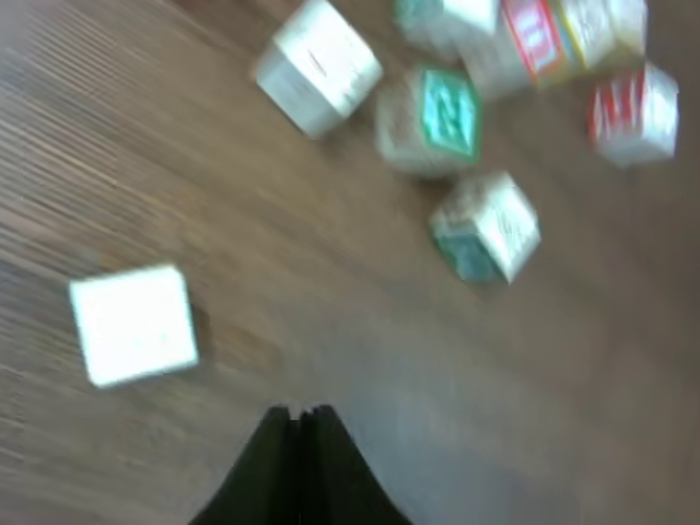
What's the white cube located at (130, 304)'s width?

3 centimeters

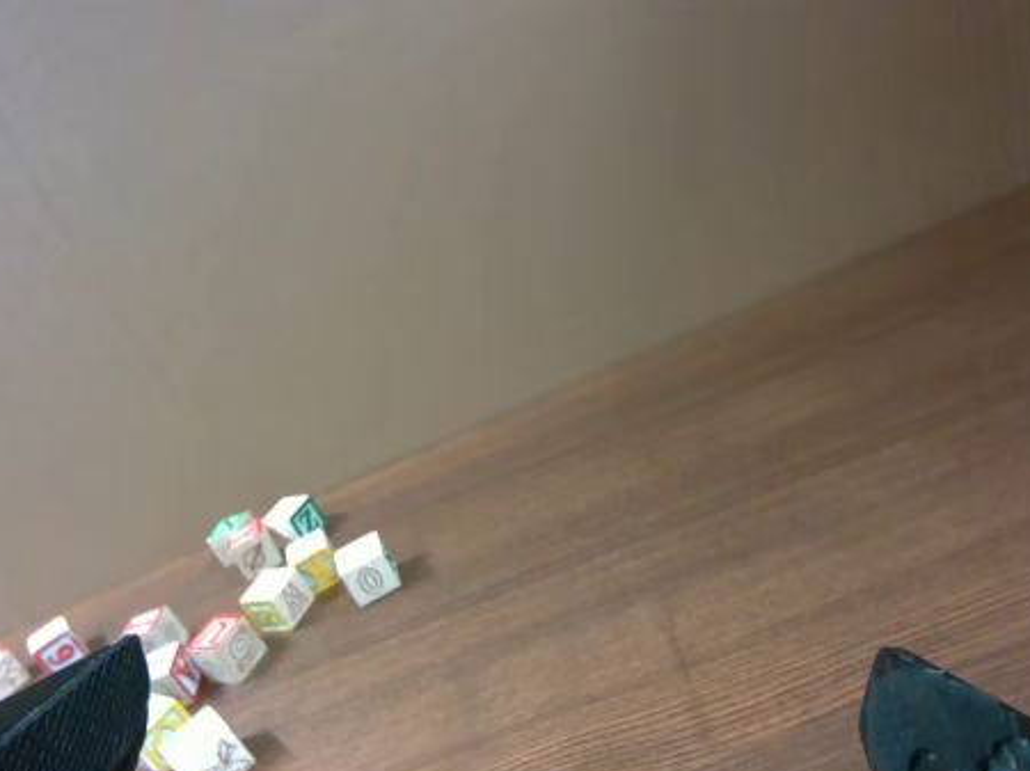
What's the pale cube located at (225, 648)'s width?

4 centimeters

